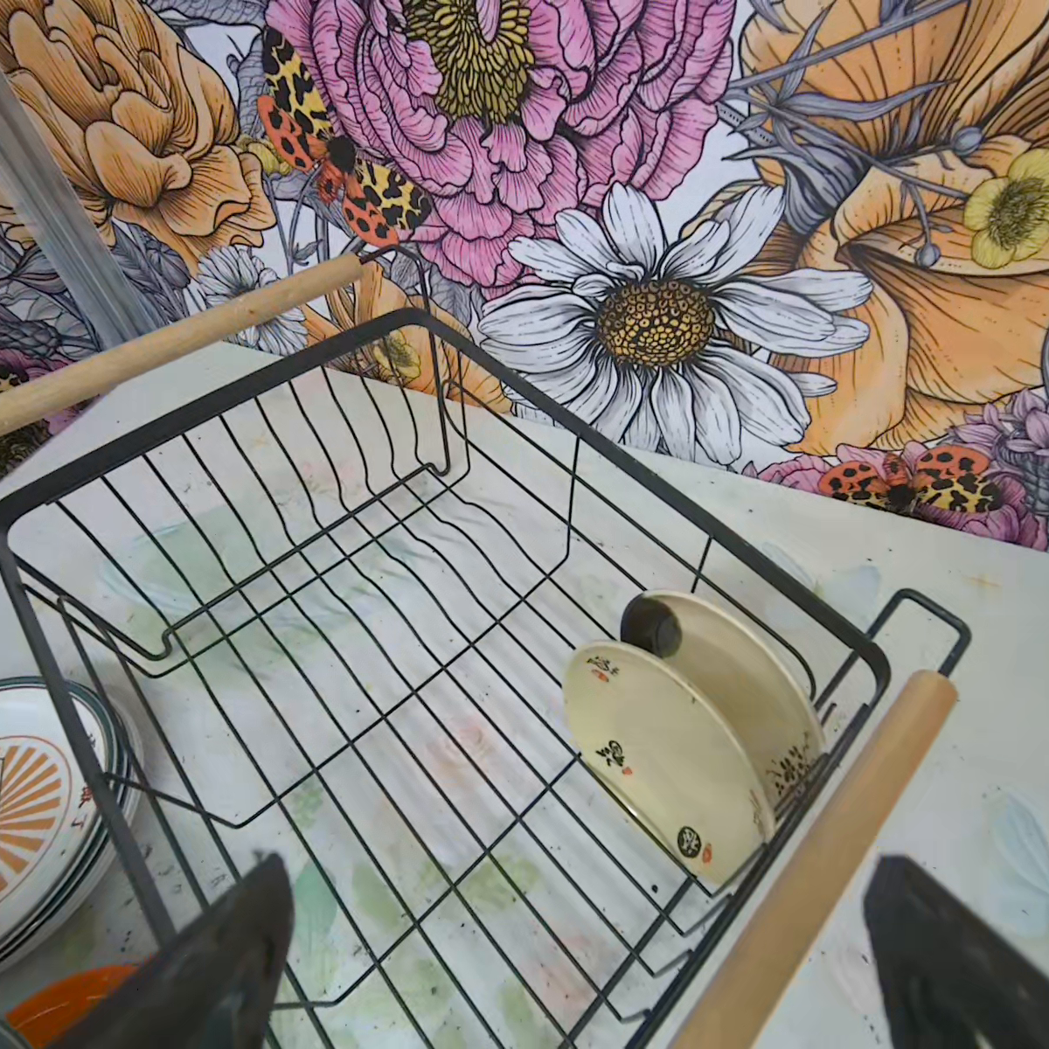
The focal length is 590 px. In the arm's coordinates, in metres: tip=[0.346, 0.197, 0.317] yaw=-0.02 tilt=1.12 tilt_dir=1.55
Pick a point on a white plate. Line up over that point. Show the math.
White plate: at (652, 733)
Going straight down, the gripper lands at: (575, 997)
Error right in the picture ~ 0.047 m
Error up in the picture ~ 0.118 m
Picture right, in the arm's axes = (cos(yaw), sin(yaw)) = (cos(-0.02), sin(-0.02)) = (1.000, -0.020)
Picture up, in the arm's axes = (-sin(yaw), cos(yaw)) = (0.020, 1.000)
Move = error right * picture right + error up * picture up = 0.047 * (1.000, -0.020) + 0.118 * (0.020, 1.000) = (0.049, 0.117) m
Target = tip + move = (0.346, 0.197) + (0.049, 0.117) = (0.395, 0.314) m
Length of the move = sqrt(0.049**2 + 0.117**2) = 0.127 m
Already lined up (within 0.02 m)? 0.127 >= 0.02, so no
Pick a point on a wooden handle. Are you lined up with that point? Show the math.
Wooden handle: at (99, 373)
Going straight down, the gripper lands at: (575, 997)
Error right in the picture ~ -0.285 m
Error up in the picture ~ 0.282 m
Picture right, in the arm's axes = (cos(yaw), sin(yaw)) = (cos(-0.02), sin(-0.02)) = (1.000, -0.020)
Picture up, in the arm's axes = (-sin(yaw), cos(yaw)) = (0.020, 1.000)
Move = error right * picture right + error up * picture up = -0.285 * (1.000, -0.020) + 0.282 * (0.020, 1.000) = (-0.279, 0.288) m
Target = tip + move = (0.346, 0.197) + (-0.279, 0.288) = (0.067, 0.485) m
Length of the move = sqrt((-0.279)**2 + 0.288**2) = 0.401 m
Lined up (within 0.02 m)? 0.401 >= 0.02, so no
